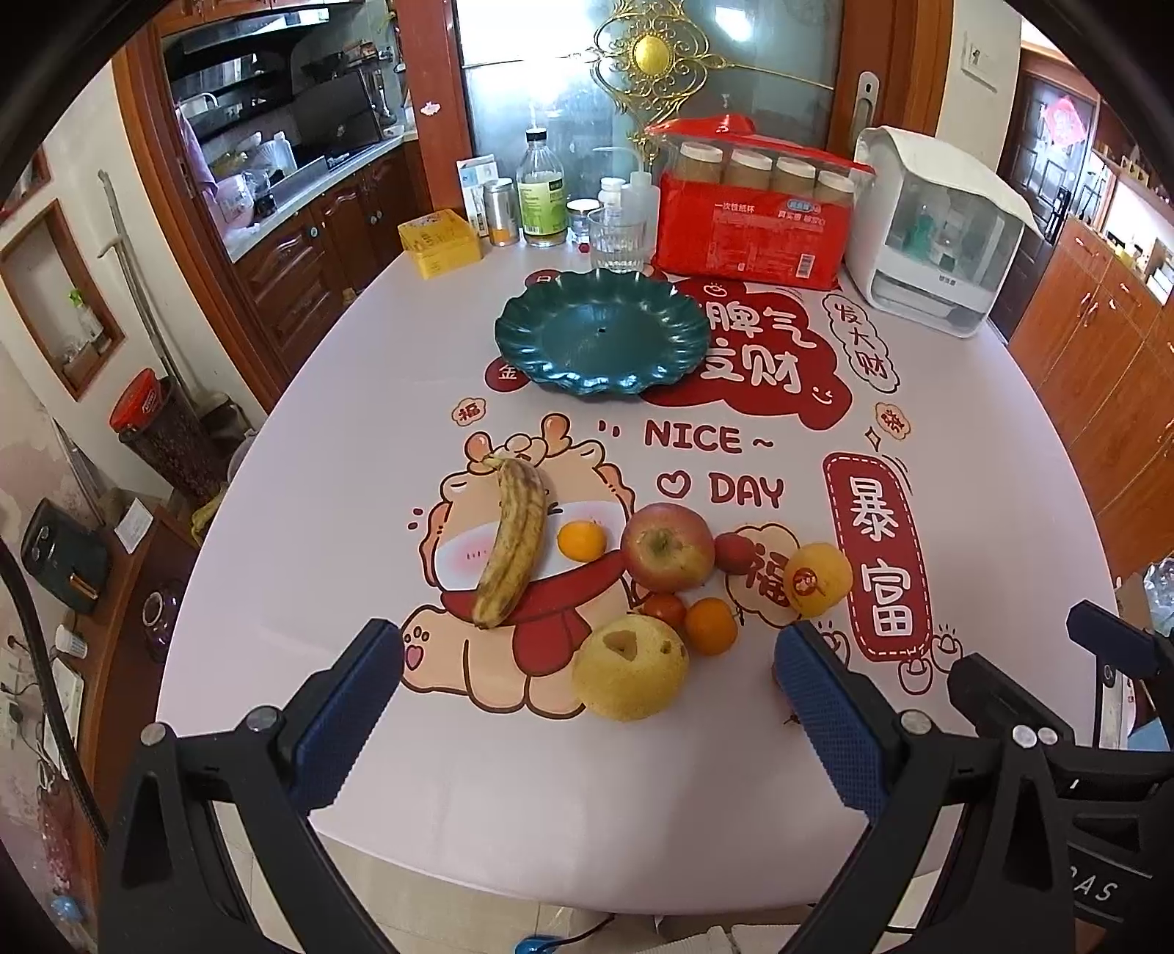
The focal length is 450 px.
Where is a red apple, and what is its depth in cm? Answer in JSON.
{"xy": [665, 547], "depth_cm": 29.7}
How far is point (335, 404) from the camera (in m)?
0.47
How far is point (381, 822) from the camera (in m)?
0.24
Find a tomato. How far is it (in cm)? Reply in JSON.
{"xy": [663, 609], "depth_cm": 30.3}
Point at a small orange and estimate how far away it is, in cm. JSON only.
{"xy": [582, 540], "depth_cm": 33.4}
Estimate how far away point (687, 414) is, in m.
0.43
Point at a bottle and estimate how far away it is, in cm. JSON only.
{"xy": [543, 192], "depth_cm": 56.6}
